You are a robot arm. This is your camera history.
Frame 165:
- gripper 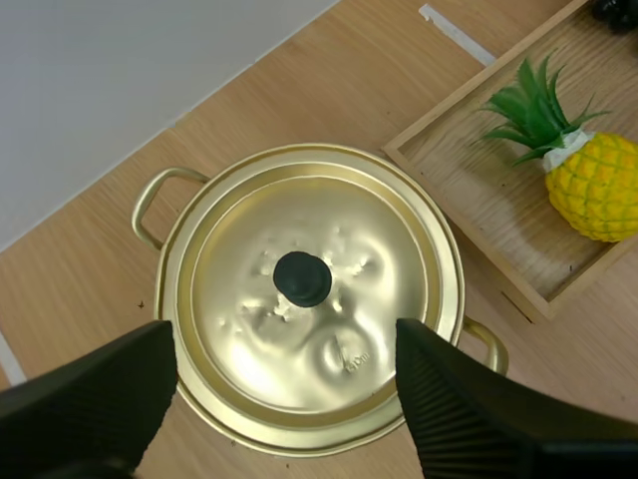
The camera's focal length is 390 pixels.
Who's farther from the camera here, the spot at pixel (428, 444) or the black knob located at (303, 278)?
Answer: I think the black knob located at (303, 278).
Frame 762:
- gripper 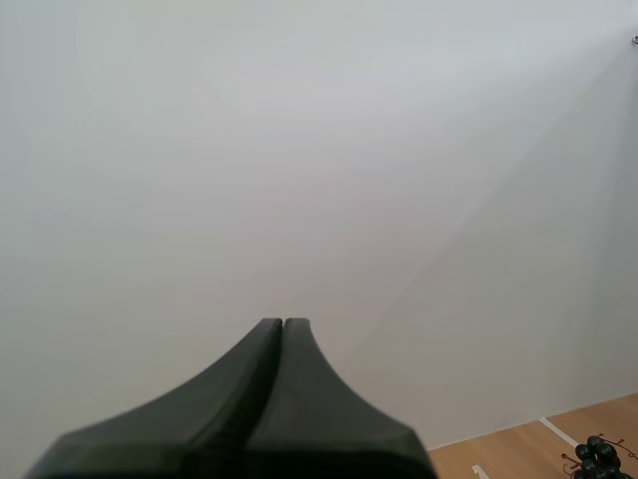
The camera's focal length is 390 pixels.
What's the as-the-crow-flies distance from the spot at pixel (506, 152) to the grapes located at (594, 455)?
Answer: About 43 centimetres, straight-line.
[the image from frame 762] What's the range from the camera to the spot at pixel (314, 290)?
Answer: 58 centimetres from the camera.
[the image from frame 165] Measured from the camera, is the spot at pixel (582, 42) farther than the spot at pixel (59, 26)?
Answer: yes
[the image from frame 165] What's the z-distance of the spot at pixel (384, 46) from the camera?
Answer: That's 34 centimetres.
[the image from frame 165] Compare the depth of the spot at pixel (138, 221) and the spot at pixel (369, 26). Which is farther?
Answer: The spot at pixel (369, 26) is further away.
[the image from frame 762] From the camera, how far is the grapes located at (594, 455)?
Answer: Estimated at 48 centimetres.
